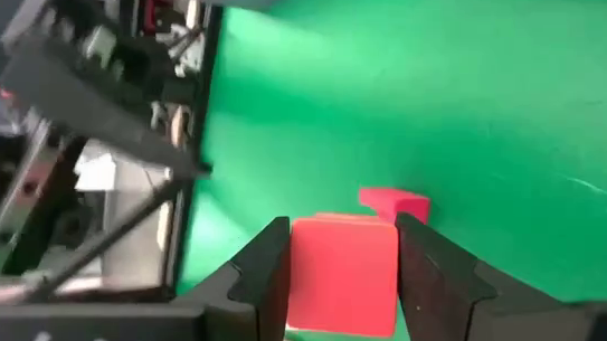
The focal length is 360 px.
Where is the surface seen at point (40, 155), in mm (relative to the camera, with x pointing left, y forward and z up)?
(117, 158, 6)

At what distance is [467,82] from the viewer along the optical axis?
19.3 centimetres

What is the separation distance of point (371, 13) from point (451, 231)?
16.0 cm

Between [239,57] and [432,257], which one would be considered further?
[239,57]

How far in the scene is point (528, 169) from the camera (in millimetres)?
167

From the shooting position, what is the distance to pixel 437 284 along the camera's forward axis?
0.071 m

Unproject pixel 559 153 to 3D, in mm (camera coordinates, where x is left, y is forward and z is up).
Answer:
(-111, 156, 7)

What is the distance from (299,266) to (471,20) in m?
0.170

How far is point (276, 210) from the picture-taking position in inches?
14.11

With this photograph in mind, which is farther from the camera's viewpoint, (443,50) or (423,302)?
(443,50)

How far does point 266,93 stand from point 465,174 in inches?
9.62

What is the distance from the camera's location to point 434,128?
0.688ft

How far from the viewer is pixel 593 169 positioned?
0.146 meters

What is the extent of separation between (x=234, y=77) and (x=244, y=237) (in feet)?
0.660

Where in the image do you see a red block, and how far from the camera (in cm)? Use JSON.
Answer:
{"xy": [344, 273], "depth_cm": 9.5}

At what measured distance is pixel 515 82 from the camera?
0.173 metres

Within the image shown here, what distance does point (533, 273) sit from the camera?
16.3 cm

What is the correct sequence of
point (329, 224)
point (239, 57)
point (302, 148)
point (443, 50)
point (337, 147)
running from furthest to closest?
1. point (239, 57)
2. point (302, 148)
3. point (337, 147)
4. point (443, 50)
5. point (329, 224)
